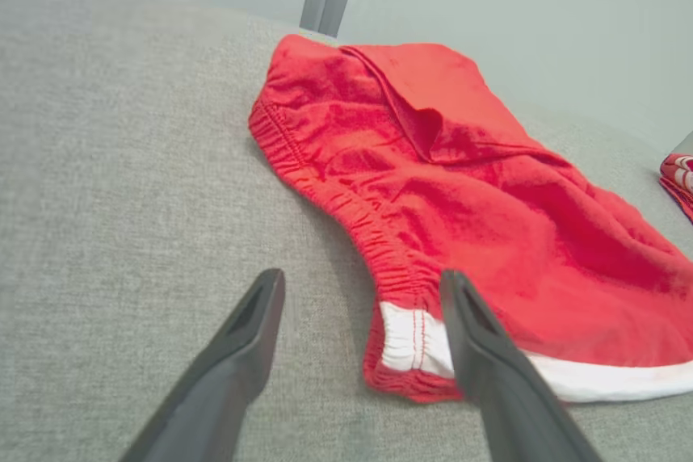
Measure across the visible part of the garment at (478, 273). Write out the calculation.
Physical size: about 24.4 cm
Edge pixels: (262, 88), (625, 399)
Size in the image = sqrt((625 - 262)^2 + (399 - 88)^2) = 478 px
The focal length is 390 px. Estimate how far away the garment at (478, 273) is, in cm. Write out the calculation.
Distance from the camera = focal length * physical size / size in the image = 390 * 24.4 / 478 = 19.9 cm
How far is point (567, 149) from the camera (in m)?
0.36
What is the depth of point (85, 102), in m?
0.19
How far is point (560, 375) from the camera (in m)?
0.18
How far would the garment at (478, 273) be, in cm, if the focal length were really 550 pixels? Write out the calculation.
Distance from the camera = focal length * physical size / size in the image = 550 * 24.4 / 478 = 28.1 cm
